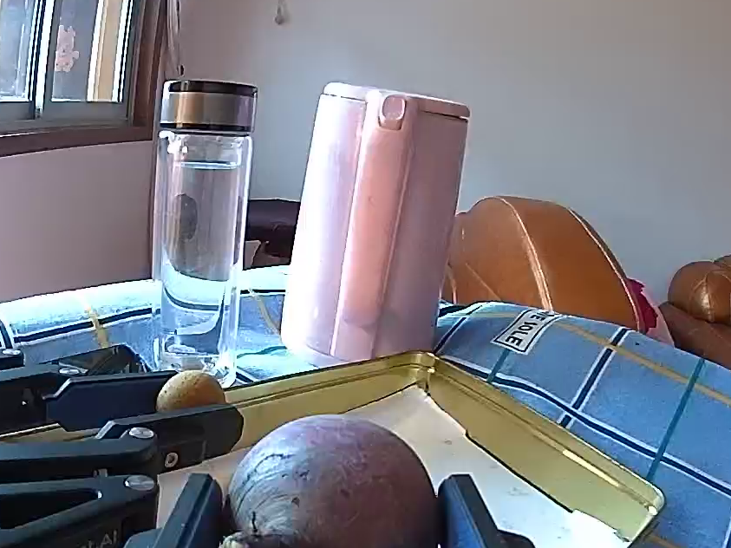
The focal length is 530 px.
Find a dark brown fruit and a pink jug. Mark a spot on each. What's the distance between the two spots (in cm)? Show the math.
Dark brown fruit: pixel (331, 544), depth ≈ 9.5 cm
Pink jug: pixel (380, 196), depth ≈ 32.0 cm
Difference in the image plane ≈ 13.5 cm
Depth difference = 32.0 − 9.5 = 22.5 cm
Distance = √(difference in the image plane² + depth difference²) = √(13.5² + 22.5²) = 26.2 cm
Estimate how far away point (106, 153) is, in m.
1.73
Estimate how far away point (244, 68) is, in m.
2.24
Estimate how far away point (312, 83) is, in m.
2.23
